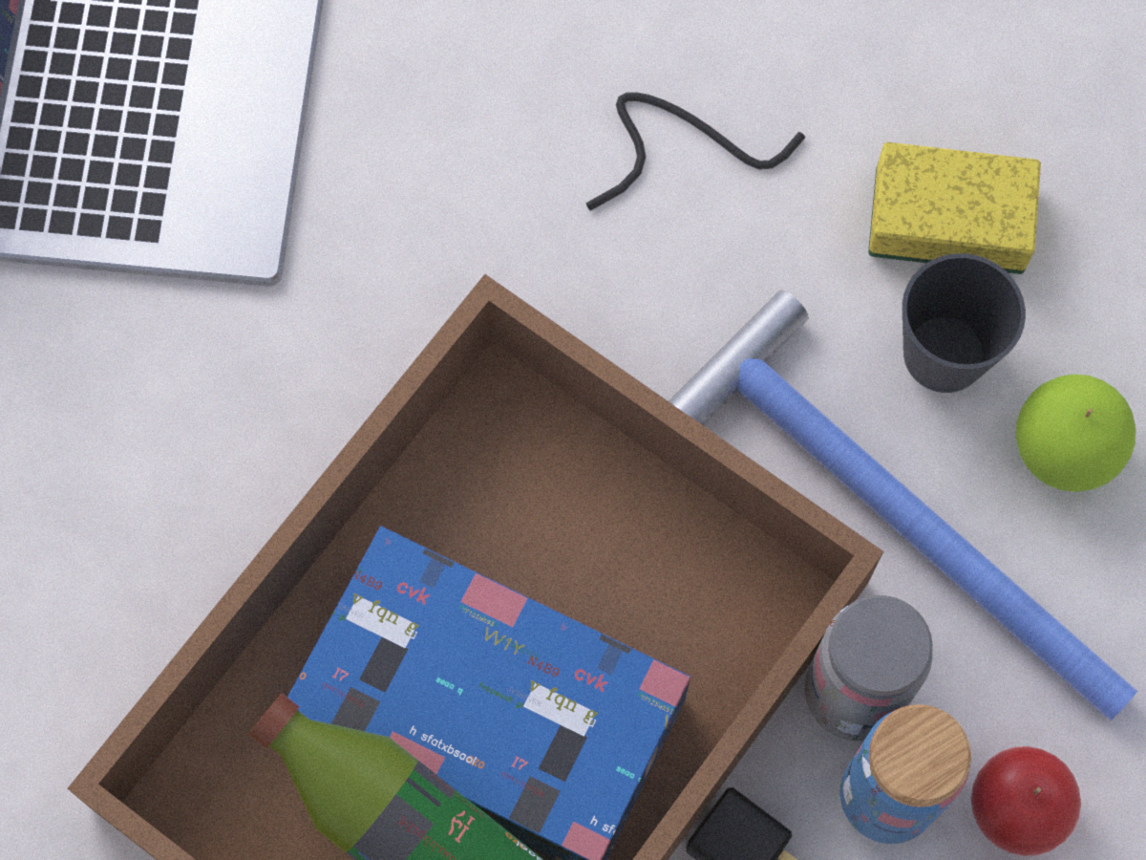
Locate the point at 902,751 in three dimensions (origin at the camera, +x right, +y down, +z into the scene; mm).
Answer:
(183, 178, 1306)

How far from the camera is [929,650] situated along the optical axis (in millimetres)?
1336

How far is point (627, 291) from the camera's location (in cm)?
154.3

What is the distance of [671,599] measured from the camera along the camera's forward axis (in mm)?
1475

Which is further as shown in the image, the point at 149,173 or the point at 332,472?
the point at 149,173

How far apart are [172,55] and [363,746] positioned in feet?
1.704

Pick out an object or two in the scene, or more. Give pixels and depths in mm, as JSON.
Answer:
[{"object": "hammer", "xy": [889, 496], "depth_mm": 1474}, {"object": "bottle", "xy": [379, 794], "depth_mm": 1318}]

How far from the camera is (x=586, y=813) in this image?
1.367 m

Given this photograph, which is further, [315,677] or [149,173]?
[149,173]

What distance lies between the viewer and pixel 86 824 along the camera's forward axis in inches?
56.41

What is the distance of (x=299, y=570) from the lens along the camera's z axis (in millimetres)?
1463

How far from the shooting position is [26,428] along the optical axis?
1512mm

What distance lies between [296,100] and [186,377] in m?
0.203

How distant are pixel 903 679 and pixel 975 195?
1.178ft

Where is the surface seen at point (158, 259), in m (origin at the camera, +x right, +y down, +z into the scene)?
(-0.270, -0.111, 1.536)

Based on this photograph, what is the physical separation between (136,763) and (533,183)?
1.510 feet

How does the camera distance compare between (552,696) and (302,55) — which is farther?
(302,55)

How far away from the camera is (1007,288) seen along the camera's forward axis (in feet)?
4.821
